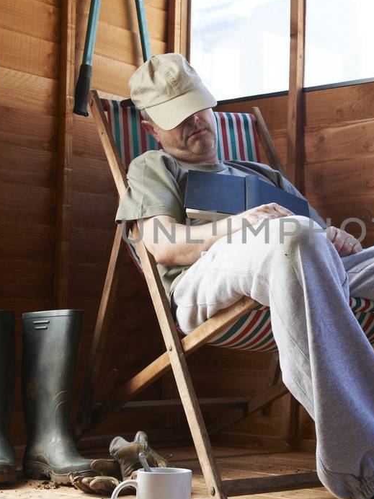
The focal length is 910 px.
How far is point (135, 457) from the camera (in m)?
2.199
